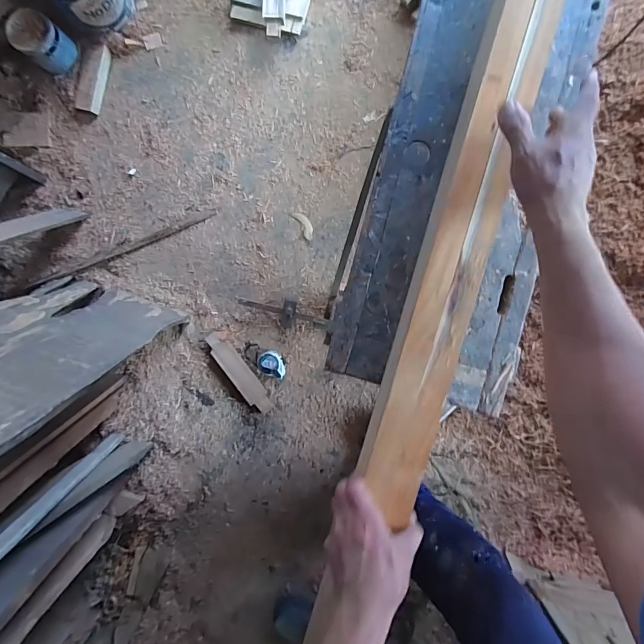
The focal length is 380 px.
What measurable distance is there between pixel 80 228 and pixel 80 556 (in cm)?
84.0

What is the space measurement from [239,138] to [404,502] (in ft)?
3.258

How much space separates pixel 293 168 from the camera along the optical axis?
102.1 cm

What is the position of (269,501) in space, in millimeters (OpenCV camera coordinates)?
(-137, 477, 1066)

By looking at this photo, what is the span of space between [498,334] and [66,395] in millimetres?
725

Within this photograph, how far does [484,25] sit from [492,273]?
36.7 centimetres

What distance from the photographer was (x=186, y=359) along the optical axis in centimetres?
108.3

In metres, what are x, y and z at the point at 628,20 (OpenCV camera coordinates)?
(0.711, -0.699, 0.801)

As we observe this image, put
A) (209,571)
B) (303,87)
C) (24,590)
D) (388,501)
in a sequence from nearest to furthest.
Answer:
1. (388,501)
2. (24,590)
3. (303,87)
4. (209,571)

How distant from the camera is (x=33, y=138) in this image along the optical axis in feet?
3.582

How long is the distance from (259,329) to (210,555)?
64.9 cm

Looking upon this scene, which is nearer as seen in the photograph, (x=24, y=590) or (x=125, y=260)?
(x=24, y=590)

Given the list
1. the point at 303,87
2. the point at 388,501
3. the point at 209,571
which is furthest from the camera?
the point at 209,571

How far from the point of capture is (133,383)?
1.075 m

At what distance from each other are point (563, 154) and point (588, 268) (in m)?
0.106

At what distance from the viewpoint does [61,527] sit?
2.843 ft

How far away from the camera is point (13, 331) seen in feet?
2.709

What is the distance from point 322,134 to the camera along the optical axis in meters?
1.017

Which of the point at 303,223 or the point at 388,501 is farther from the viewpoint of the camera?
the point at 303,223

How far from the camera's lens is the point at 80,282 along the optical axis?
1081 mm

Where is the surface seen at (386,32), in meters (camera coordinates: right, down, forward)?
(0.181, -0.810, 0.991)

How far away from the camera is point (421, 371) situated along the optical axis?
44.2 cm

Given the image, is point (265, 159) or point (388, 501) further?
point (265, 159)
